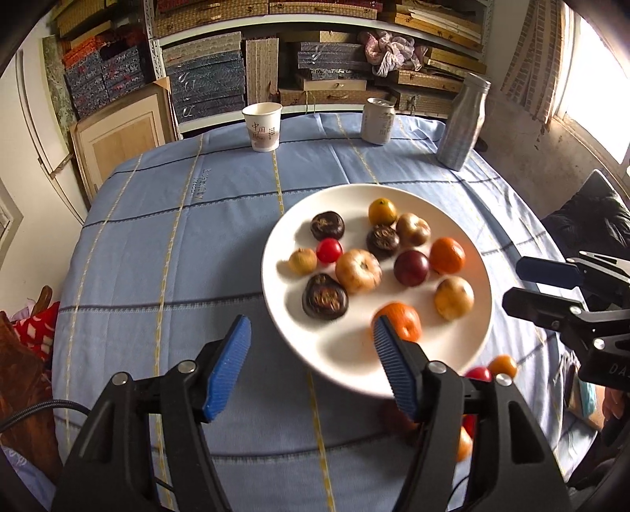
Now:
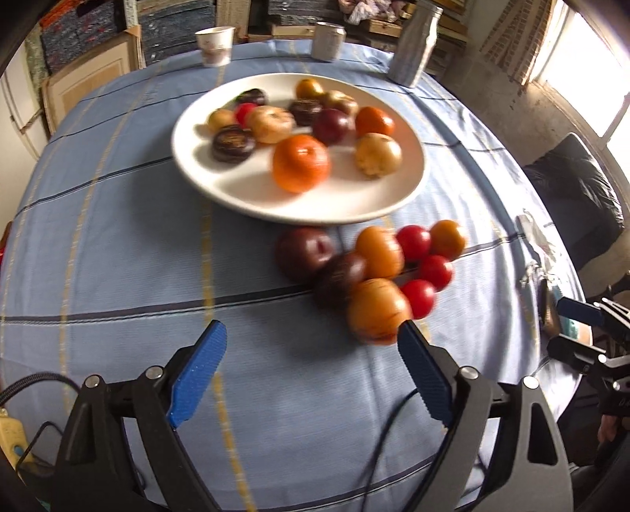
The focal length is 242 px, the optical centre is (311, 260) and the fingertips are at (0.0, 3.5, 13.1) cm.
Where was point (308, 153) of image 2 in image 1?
[410, 332]
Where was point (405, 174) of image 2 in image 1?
[476, 317]
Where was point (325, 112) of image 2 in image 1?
[407, 253]
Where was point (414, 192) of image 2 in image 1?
[484, 340]
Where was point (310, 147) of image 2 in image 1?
[410, 320]
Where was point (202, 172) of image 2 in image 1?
[299, 332]
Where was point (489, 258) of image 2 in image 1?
[530, 366]
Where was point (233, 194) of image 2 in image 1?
[334, 361]
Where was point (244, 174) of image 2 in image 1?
[340, 332]
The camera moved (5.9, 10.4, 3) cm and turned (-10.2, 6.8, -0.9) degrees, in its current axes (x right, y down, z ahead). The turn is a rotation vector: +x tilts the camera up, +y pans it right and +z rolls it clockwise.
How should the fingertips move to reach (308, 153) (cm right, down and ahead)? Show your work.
In image 1: (410, 332)
Lens distortion: too large to triangulate
Depth ~ 16.8 cm
Right of the camera ~ -0.2 cm
Down from the camera ~ -7.9 cm
Offset = (right, down, depth) - fingertips = (-0.2, -7.9, 16.8) - (0.0, 3.5, 13.1) = (-0.2, -11.4, 3.7) cm
If I closed now, would that point be between the fingertips? no
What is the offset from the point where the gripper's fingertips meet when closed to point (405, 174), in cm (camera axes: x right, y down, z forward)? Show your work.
In image 1: (476, 317)
Lens distortion: too large to triangulate
Depth ~ 21.5 cm
Right of the camera ~ 9.3 cm
Down from the camera ~ -8.4 cm
Offset = (right, down, depth) - fingertips = (9.3, -8.4, 21.5) - (0.0, 3.5, 13.1) = (9.3, -11.9, 8.4) cm
If I closed now, would that point be between the fingertips? no
